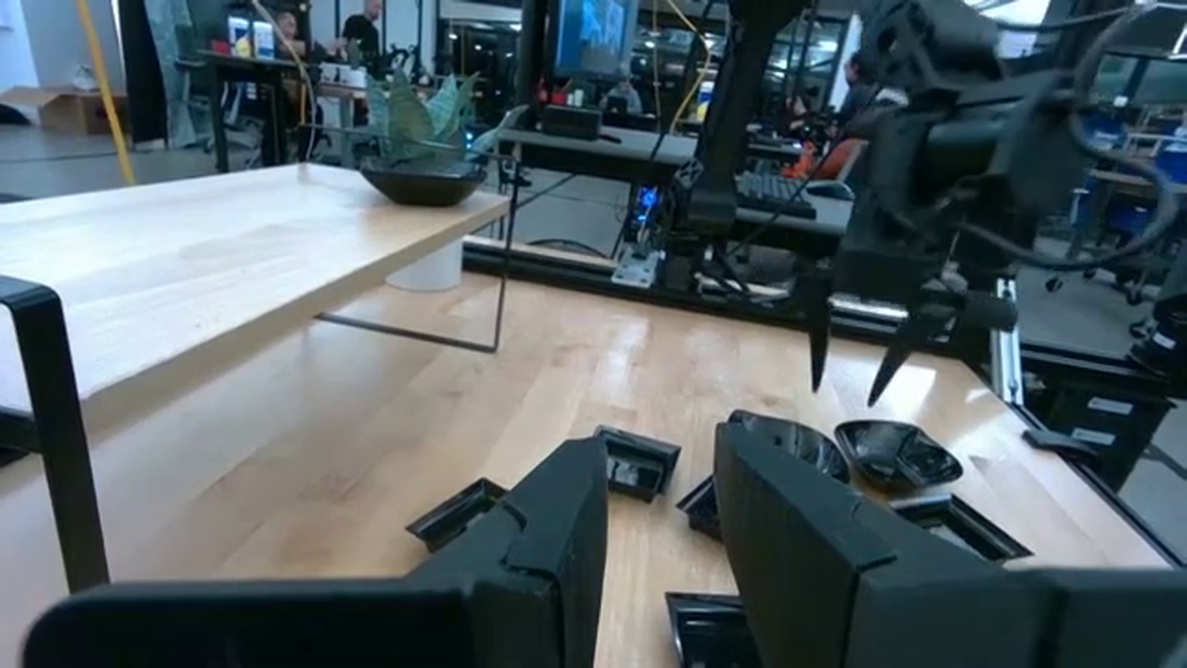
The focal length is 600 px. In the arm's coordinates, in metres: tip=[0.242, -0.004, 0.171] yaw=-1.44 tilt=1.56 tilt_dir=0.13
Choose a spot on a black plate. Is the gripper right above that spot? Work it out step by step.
Black plate: pixel (900, 457)
Spot straight below the gripper: below the image
Gap right in the image ≈ 0.239 m
Gap up in the image ≈ 0.293 m
Image right, in the arm's axes = (cos(yaw), sin(yaw)) = (cos(-1.44), sin(-1.44)) = (0.130, -0.991)
Image up, in the arm's axes = (-sin(yaw), cos(yaw)) = (0.991, 0.130)
Move = gap right × image right + gap up × image up = 0.239 × (0.130, -0.991) + 0.293 × (0.991, 0.130) = (0.321, -0.199) m
Target = tip + move = (0.242, -0.004) + (0.321, -0.199) = (0.563, -0.203) m
Distance to move = √(0.321² + (-0.199)²) = 0.378 m
Lined up (within 0.02 m)? 0.378 ≥ 0.02, so no
